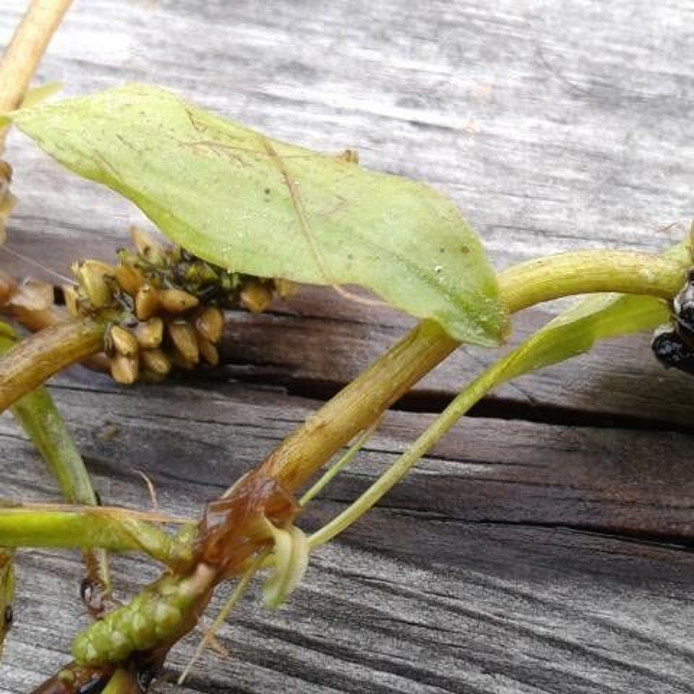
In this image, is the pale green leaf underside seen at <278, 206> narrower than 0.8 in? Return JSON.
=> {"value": true}
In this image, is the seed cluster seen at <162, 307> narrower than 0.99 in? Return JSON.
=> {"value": true}
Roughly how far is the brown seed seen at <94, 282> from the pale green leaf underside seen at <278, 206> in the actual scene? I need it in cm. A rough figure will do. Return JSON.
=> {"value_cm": 2}
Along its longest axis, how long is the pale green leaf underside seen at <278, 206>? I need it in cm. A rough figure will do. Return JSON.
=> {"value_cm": 3}
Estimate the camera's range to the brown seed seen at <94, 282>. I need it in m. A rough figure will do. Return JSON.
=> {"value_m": 0.13}
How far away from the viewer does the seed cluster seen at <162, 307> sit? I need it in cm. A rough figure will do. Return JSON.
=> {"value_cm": 13}
